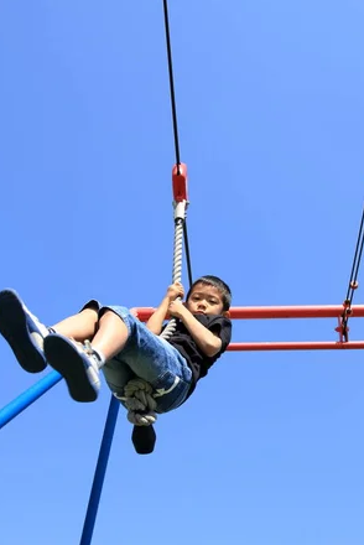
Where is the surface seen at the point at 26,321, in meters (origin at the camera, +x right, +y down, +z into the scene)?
(-0.51, 0.16, 1.95)

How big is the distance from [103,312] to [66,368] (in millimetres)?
388

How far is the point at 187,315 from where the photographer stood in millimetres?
2589

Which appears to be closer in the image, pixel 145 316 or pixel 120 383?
pixel 120 383

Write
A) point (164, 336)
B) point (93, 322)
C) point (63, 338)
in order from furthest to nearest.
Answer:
1. point (164, 336)
2. point (93, 322)
3. point (63, 338)

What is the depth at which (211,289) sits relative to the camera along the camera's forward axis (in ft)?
10.2

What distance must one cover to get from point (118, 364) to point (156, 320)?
450 mm

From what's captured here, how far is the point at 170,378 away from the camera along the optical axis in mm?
2312

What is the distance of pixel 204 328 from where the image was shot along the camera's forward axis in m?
2.60

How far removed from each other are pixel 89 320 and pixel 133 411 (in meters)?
0.46

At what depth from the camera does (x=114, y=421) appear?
153 inches

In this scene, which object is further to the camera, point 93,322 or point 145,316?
point 145,316

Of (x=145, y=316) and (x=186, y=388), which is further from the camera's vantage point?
(x=145, y=316)

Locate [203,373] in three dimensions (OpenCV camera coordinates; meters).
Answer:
(0.10, 0.46, 2.69)

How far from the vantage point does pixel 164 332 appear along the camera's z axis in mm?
2593

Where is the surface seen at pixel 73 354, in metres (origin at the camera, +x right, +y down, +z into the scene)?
(-0.33, 0.25, 1.78)

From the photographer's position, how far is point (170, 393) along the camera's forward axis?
2343 millimetres

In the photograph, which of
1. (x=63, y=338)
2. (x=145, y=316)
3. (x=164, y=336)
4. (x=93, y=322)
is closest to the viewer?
(x=63, y=338)

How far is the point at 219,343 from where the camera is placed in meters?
2.59

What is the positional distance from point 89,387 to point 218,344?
0.86 meters

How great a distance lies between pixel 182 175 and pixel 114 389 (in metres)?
1.73

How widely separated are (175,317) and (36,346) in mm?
824

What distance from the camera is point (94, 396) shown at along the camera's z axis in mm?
1881
